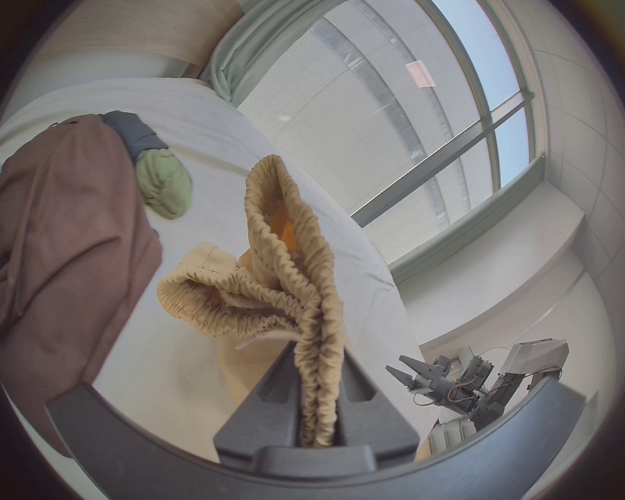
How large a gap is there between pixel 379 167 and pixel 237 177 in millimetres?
1208

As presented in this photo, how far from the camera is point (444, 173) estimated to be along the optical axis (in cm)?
116.5

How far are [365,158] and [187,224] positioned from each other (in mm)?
1302

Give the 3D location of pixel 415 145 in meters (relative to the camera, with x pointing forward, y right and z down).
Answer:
(1.101, 0.845, -0.860)

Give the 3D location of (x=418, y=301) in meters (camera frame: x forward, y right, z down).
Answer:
(1.708, 1.225, 0.593)

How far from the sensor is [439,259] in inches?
65.38

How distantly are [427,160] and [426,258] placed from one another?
3.412 ft

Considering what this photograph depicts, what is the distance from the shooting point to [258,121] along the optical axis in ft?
2.991

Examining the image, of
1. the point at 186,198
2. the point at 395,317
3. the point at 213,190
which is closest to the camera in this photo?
the point at 186,198

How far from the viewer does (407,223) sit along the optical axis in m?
1.499

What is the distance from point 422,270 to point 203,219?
2.130 metres

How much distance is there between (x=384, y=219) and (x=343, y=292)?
47.03 inches

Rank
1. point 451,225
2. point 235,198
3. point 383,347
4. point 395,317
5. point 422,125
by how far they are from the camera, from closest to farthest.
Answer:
point 235,198 < point 383,347 < point 395,317 < point 422,125 < point 451,225

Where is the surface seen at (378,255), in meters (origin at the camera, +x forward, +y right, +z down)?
(1.365, 0.558, 0.042)

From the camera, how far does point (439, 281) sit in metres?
1.628

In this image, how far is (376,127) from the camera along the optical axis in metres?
1.007

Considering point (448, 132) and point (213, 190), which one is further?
point (448, 132)

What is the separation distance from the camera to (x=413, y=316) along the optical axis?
1.679 meters

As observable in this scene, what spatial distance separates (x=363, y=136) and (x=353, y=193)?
18.38 inches

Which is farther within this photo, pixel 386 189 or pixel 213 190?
pixel 386 189

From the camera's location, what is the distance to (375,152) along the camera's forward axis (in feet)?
3.740

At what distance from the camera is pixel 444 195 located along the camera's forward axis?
1.301 meters

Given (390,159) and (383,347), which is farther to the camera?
(390,159)
